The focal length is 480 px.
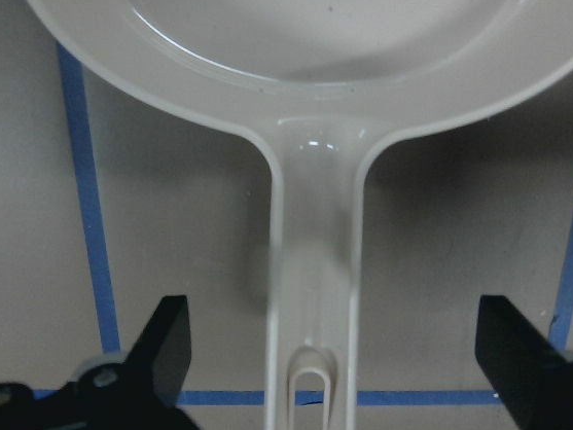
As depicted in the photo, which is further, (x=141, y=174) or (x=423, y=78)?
(x=141, y=174)

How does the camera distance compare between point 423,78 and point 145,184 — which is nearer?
point 423,78

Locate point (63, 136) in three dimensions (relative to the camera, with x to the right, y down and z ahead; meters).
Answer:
(-0.108, -0.038, 0.231)

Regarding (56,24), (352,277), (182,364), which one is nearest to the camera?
(182,364)

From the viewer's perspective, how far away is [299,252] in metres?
0.194

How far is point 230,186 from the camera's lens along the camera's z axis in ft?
0.772

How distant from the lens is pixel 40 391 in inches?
10.54

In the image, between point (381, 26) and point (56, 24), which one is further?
point (381, 26)

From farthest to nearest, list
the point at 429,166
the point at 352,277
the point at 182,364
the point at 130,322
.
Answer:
1. the point at 130,322
2. the point at 429,166
3. the point at 352,277
4. the point at 182,364

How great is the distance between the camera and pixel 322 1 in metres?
0.201

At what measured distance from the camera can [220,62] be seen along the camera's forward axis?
20.9 cm

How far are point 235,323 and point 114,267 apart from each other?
0.224 feet

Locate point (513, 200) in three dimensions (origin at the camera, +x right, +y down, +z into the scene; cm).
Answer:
(11.2, -0.7, 23.3)

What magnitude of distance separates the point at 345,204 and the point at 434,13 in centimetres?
9.2

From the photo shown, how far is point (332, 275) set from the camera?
0.198 meters

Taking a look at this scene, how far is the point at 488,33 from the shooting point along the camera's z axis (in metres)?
0.201

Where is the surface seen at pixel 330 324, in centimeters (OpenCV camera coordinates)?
(1.9, 4.6, 20.2)

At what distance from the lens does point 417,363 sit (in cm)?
25.3

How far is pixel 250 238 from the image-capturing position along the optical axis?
241 mm

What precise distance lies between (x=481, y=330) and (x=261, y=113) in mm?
112

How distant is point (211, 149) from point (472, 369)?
0.588 ft

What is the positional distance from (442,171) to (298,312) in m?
0.100
